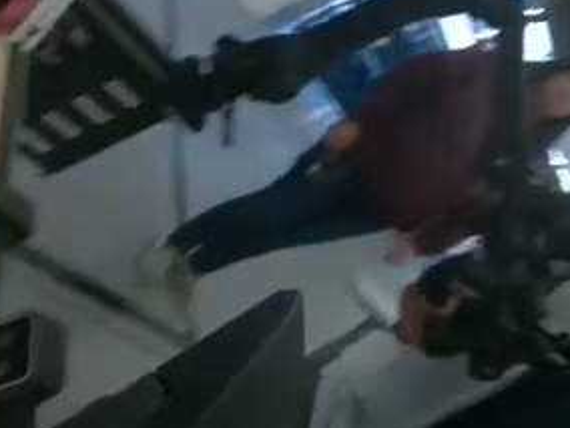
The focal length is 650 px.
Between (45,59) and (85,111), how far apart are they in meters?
0.08

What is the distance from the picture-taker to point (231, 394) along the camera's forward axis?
7.2 cm

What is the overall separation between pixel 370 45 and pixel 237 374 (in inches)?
29.61

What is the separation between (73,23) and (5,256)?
32.4cm

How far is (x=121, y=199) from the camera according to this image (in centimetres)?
235.9

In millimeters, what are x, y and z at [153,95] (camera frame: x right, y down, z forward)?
(-151, -141, 805)

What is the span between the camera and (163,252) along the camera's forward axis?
7.985ft

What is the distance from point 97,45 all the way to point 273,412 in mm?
718

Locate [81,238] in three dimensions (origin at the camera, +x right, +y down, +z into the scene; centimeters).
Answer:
(-59.0, 6.9, 205.7)

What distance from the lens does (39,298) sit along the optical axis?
69.78 inches

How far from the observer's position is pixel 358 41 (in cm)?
77.3

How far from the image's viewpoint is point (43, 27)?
0.62 metres

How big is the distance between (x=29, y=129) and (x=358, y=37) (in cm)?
39.9

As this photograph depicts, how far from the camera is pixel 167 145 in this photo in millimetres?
2911

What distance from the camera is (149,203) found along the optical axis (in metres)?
2.53

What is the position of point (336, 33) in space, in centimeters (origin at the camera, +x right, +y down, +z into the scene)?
(6.3, -21.7, 77.6)

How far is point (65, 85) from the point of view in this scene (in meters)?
0.77

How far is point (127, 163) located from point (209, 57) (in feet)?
5.76
